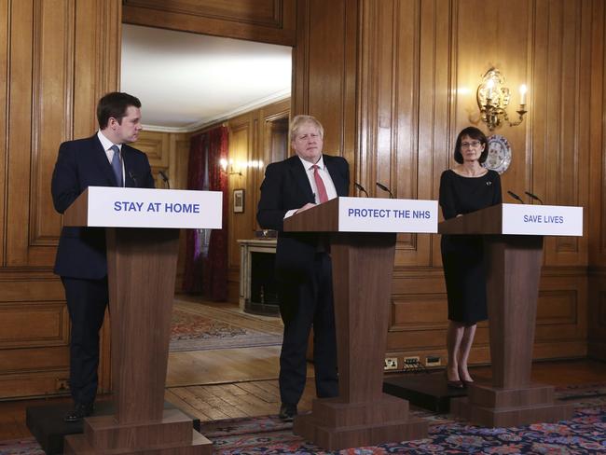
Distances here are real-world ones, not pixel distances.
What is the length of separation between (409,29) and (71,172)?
9.64 ft

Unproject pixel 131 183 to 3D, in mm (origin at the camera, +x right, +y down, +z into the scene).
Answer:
(-736, -191, 3146)

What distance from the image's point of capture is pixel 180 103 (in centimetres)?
1052

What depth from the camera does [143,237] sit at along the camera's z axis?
8.89 ft

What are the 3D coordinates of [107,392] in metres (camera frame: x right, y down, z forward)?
(-1.10, 0.93, 4.12)

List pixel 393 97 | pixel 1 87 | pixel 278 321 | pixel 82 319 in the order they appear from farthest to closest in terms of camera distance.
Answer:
pixel 278 321 → pixel 393 97 → pixel 1 87 → pixel 82 319

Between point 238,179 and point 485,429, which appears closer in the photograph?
point 485,429

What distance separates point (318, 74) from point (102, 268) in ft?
9.47

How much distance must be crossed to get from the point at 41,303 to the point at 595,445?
9.52ft

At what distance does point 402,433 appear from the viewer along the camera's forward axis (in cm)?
313

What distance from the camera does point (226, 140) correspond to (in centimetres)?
1105

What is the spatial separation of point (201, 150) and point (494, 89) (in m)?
7.25

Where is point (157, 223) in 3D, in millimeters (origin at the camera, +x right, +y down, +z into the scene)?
(-513, -15, 2572)

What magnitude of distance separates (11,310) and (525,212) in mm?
2734

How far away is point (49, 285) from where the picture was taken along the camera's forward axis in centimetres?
407

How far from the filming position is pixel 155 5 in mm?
4992

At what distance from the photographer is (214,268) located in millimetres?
10891

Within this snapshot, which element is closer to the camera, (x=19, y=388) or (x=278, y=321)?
(x=19, y=388)

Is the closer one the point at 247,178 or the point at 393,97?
the point at 393,97

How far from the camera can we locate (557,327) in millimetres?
5676

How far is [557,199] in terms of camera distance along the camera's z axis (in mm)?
5645

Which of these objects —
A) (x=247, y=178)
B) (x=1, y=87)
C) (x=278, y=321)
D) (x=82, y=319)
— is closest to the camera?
(x=82, y=319)

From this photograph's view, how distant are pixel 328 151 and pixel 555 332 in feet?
7.43
